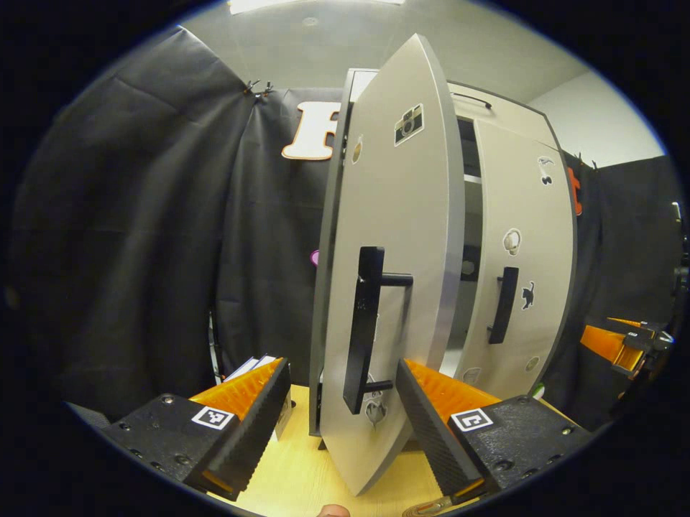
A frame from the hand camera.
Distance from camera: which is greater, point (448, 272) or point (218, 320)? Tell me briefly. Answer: As for point (448, 272) and point (218, 320), the farther away is point (218, 320).
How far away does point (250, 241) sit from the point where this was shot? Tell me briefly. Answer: From the lens, point (250, 241) is about 71.6cm away.
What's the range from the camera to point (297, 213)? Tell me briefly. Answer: Relative to the camera, point (297, 213) sits at a depth of 71.1cm.
